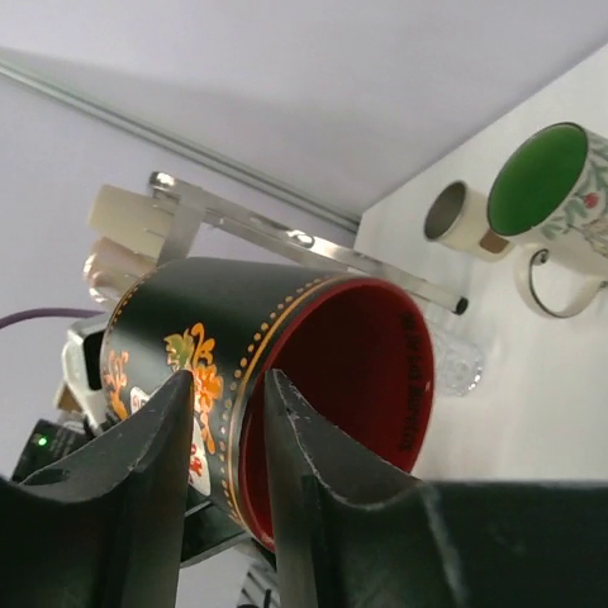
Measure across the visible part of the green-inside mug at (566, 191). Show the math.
True span ≈ 15.8 cm
Edge pixels: (566, 123), (566, 317)
Span in the image = 317 - 123 = 194 px
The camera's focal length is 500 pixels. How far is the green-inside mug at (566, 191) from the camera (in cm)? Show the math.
Distance from the camera = focal length * true span / span in the image = 500 * 15.8 / 194 = 40.7 cm
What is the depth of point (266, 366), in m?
0.145
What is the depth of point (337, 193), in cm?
101.3
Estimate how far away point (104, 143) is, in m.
0.980
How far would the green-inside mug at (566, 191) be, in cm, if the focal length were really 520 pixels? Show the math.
Distance from the camera = focal length * true span / span in the image = 520 * 15.8 / 194 = 42.4 cm
